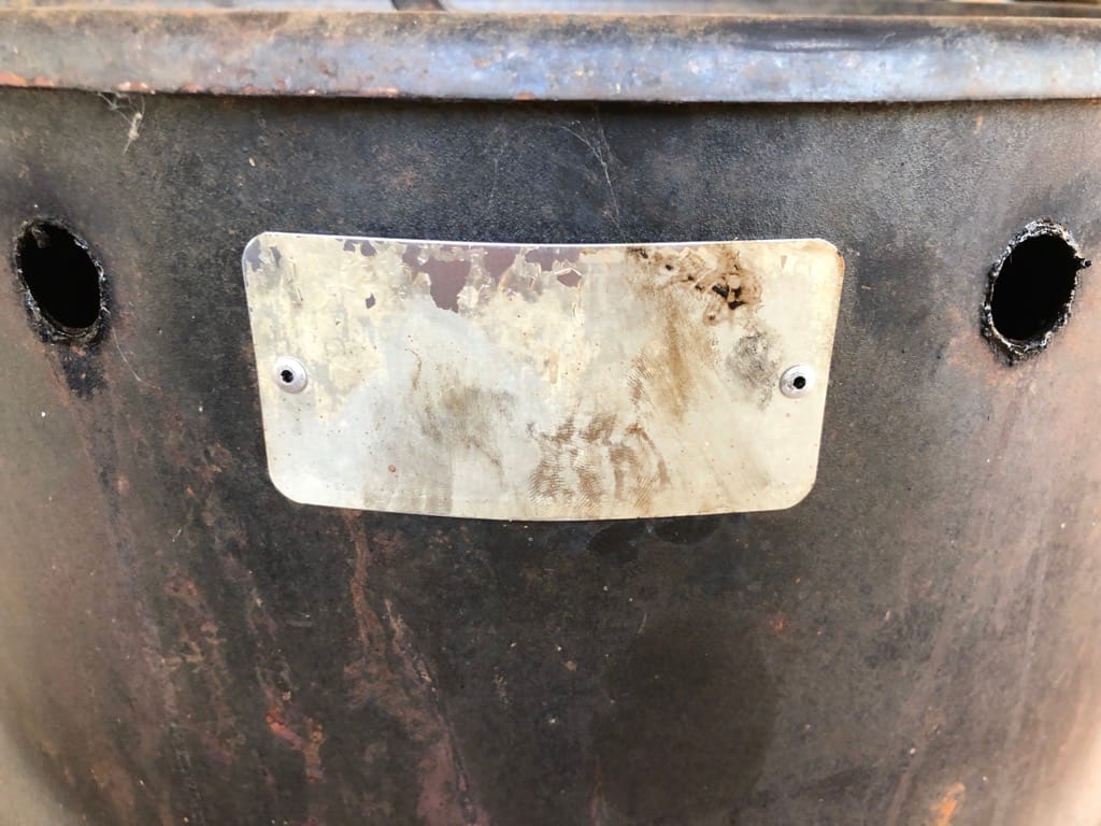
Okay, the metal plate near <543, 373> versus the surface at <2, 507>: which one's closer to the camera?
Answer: The metal plate near <543, 373>.
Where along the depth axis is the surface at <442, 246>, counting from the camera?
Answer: 24.3 centimetres.
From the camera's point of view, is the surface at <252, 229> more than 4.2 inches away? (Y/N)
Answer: Y.
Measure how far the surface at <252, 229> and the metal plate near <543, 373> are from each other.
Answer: 5.5 centimetres.
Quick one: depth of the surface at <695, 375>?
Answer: 25.0 centimetres.
